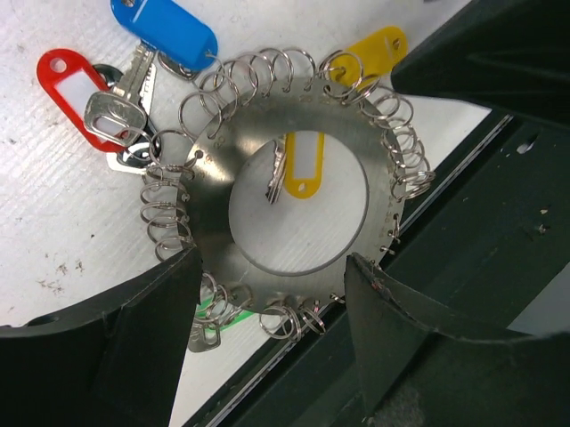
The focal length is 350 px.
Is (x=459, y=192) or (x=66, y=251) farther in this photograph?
(x=459, y=192)

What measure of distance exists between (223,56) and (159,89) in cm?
3.5

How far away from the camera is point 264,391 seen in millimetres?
233

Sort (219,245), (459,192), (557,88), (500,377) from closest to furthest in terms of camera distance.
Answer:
(500,377) → (557,88) → (219,245) → (459,192)

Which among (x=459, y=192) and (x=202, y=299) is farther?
(x=459, y=192)

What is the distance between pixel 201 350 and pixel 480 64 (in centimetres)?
20.2

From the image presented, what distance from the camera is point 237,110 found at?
0.580 ft

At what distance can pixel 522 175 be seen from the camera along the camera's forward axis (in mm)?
251

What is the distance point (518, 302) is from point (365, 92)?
0.224 meters

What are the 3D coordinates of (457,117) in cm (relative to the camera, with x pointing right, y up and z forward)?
(11.1, 6.3, 22.1)

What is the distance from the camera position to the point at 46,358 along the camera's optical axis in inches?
2.13

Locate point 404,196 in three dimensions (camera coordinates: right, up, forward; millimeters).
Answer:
(77, 14, 223)

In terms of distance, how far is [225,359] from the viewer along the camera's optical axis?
21.7 centimetres

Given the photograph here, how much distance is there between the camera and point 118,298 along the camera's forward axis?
0.090 m

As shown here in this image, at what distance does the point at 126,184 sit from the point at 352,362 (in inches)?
7.48

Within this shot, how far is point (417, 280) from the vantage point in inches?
9.75

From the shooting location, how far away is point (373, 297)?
3.88 inches
